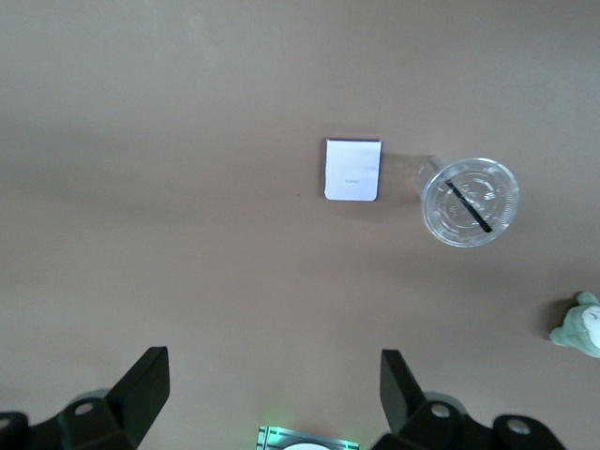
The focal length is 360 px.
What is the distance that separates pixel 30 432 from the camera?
4.06 inches

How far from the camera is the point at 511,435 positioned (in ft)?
0.305

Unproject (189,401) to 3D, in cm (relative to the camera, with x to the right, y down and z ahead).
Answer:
(-21.6, 33.7, 69.2)

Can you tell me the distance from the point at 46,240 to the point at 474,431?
2.258 feet

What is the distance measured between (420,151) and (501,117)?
0.112 m

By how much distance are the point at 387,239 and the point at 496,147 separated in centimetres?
19.6

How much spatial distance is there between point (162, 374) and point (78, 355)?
66.9 centimetres

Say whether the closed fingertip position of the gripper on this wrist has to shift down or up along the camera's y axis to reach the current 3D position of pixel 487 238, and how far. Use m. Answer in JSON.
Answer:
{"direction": "up", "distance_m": 0.047}

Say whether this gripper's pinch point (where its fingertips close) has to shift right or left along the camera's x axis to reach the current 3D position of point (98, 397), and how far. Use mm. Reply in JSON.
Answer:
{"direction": "left", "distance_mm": 53}

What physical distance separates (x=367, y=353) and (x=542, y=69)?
0.491 m

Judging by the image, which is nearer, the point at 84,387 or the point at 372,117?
the point at 372,117

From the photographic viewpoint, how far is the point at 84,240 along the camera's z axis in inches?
23.35

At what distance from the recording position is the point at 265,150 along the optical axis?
0.523 m

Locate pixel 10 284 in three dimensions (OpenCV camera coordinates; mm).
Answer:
(-514, 102, 633)

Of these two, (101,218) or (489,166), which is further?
(101,218)

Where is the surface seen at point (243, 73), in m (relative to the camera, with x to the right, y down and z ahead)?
(-0.080, -0.207, 0.490)

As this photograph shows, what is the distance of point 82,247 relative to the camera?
0.598 m

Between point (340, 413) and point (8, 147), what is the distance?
28.02 inches

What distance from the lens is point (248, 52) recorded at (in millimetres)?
481

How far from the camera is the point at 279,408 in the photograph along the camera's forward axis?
67.8 centimetres

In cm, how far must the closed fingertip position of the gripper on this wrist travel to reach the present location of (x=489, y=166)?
31.5

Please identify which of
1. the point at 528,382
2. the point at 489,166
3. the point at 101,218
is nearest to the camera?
the point at 489,166

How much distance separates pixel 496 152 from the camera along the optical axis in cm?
49.8

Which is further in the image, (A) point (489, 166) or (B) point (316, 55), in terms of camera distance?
(B) point (316, 55)

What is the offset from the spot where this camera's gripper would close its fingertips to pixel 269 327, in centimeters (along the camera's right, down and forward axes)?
(-4.5, 11.3, 45.7)

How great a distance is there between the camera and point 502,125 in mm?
486

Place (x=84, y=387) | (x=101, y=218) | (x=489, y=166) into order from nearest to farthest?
(x=489, y=166) → (x=101, y=218) → (x=84, y=387)
